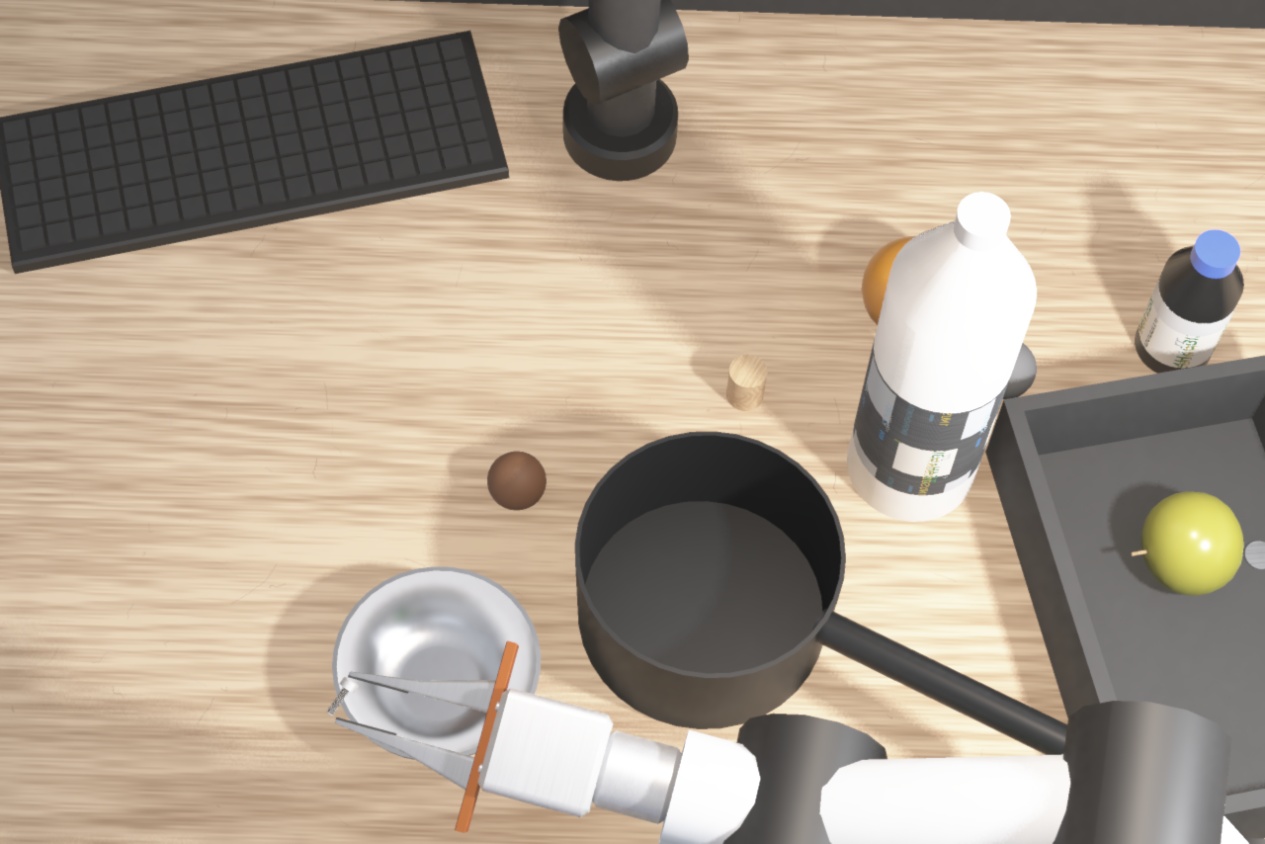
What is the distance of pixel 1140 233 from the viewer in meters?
1.681

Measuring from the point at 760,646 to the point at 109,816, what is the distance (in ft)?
1.408

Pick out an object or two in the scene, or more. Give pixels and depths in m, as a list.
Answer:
- bolt [347, 688]: 1.255 m
- ball [516, 480]: 1.531 m

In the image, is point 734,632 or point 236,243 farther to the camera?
point 236,243

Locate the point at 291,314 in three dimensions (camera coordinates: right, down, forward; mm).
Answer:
(-240, -75, 1629)

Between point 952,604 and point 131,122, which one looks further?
point 131,122

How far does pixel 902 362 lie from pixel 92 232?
602 mm

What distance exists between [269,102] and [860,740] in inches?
28.47

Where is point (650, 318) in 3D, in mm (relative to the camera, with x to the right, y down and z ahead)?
(13, -73, 1636)

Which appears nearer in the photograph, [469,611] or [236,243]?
[469,611]

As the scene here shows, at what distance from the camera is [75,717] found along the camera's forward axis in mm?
1484

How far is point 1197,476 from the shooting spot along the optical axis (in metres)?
1.585

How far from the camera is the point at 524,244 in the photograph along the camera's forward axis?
5.453ft

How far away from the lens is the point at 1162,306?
157.0cm

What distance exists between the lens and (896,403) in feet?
4.736

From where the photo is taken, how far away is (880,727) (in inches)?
58.90

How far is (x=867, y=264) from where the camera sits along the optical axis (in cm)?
166.2

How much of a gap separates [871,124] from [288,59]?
0.438 metres
